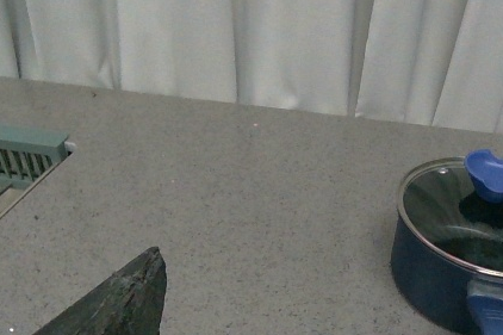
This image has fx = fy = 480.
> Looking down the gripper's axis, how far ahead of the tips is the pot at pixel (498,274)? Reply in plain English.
The approach depth from the fingertips to the pot at pixel (498,274) is about 202mm.
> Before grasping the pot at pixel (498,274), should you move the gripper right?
yes
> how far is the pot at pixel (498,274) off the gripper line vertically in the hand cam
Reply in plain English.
The end-effector-frame vertical offset from the gripper line to the pot at pixel (498,274) comes out to 182mm down.
